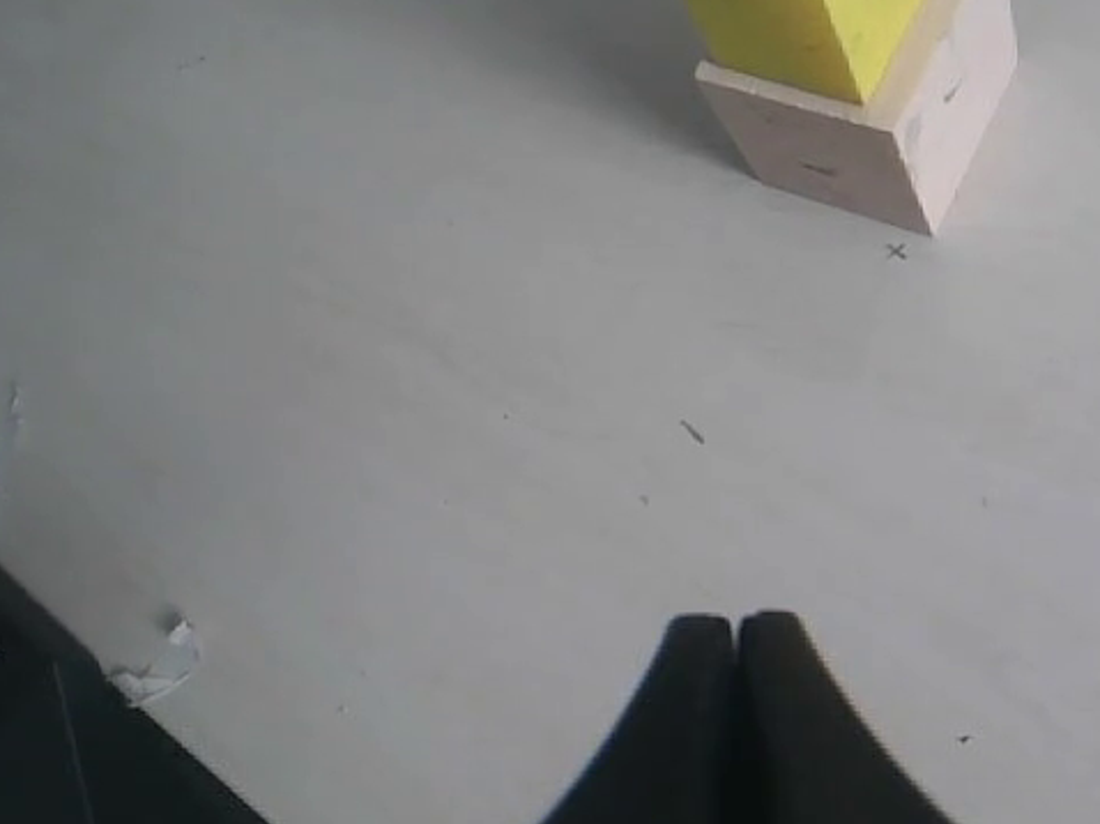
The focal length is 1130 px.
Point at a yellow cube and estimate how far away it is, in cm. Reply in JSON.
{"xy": [820, 24], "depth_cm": 33.6}
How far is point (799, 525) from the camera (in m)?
0.422
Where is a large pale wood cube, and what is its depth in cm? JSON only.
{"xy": [887, 157], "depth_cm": 38.9}
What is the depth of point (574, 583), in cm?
44.7
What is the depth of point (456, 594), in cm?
46.5
